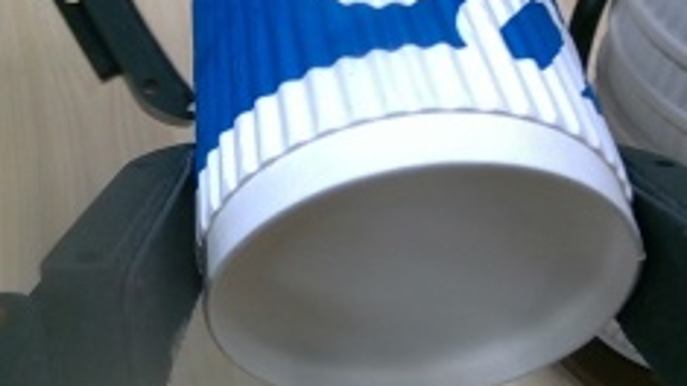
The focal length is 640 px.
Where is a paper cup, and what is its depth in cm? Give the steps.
Location: (419, 235)
Opposite edges: (197, 107), (588, 90)
Size in the image = √((588 - 197)² + (107 - 90)²) = 391 px
Real size ≈ 5.0 cm
Distance = focal length · real size / size in the image = 640 · 5.0 / 391 = 8.2 cm
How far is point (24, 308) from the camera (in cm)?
6.5
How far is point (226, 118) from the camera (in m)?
0.08
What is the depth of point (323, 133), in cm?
6.9
